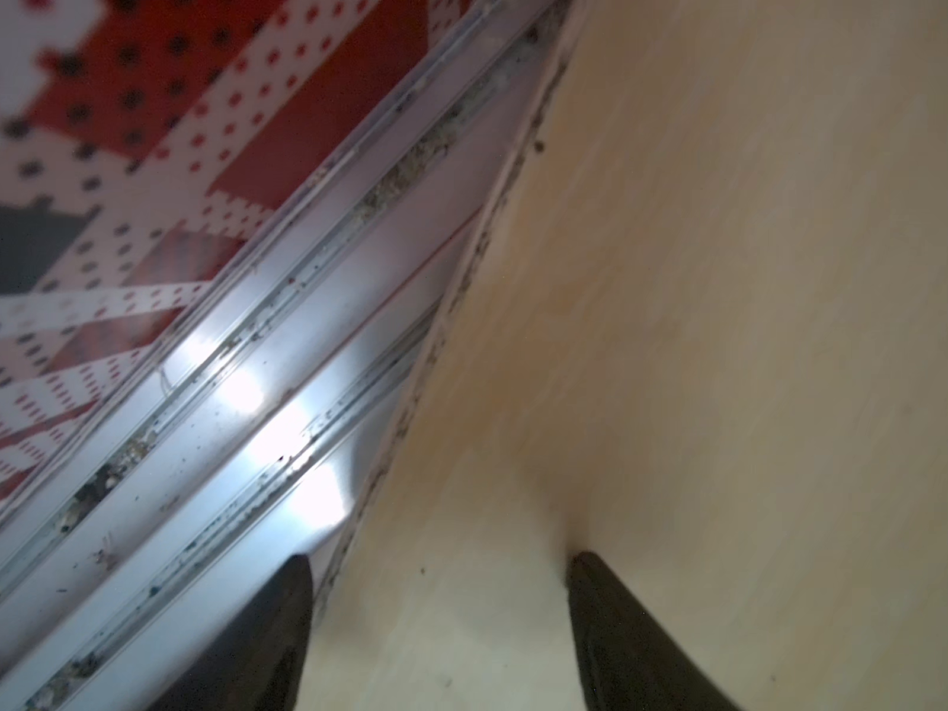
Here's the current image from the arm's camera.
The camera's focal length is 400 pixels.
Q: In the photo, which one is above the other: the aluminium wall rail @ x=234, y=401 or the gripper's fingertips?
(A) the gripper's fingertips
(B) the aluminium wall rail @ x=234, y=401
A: B
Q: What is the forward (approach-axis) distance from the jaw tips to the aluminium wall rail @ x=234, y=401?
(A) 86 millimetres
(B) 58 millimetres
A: B
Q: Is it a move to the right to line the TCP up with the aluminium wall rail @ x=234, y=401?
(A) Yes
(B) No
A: B
